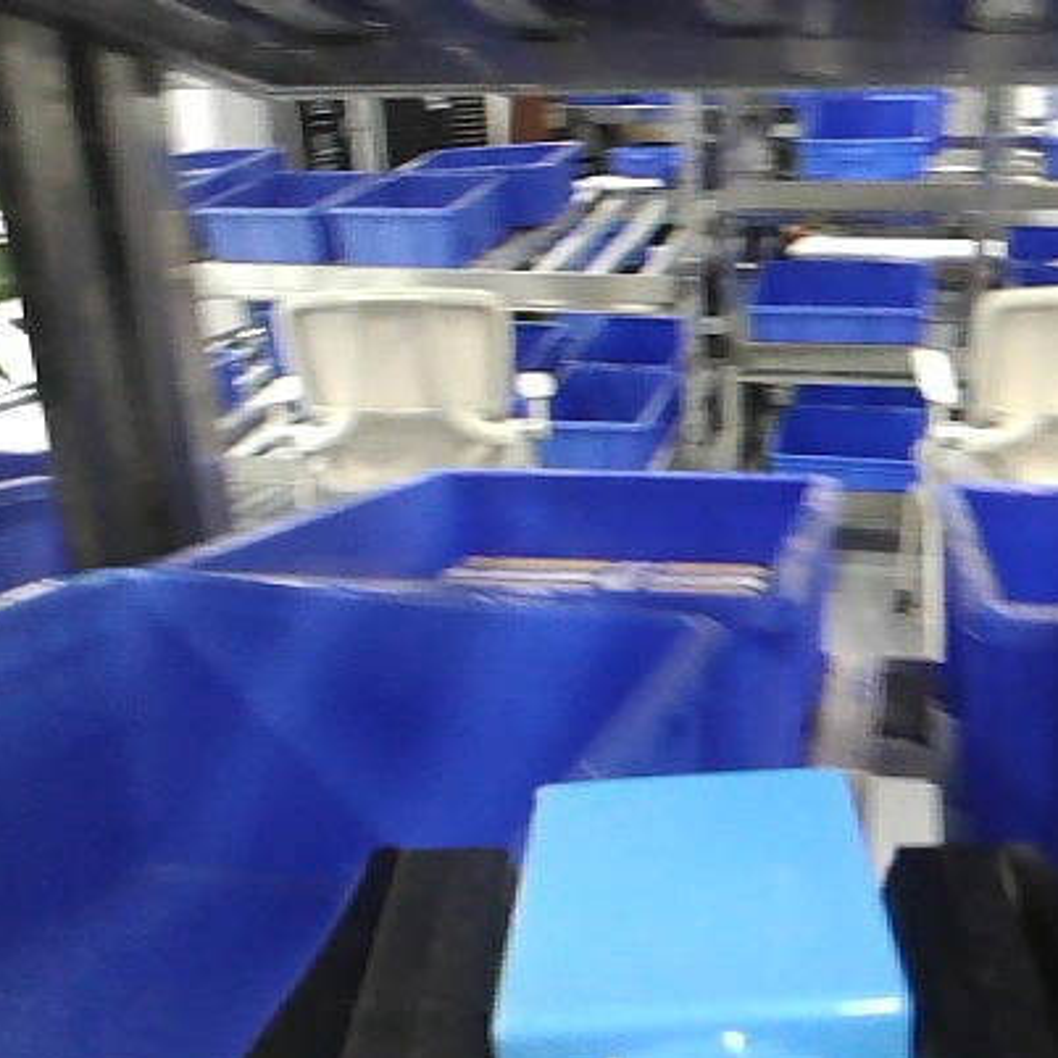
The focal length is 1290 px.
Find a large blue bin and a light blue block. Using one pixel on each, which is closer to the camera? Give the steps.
Large blue bin: pixel (196, 817), depth ~ 66.2 cm
Light blue block: pixel (698, 985), depth ~ 9.2 cm
Comparison: 9.2 < 66.2
Closer: light blue block
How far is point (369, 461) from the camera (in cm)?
252.9
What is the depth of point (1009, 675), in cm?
62.9
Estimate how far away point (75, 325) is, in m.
0.762
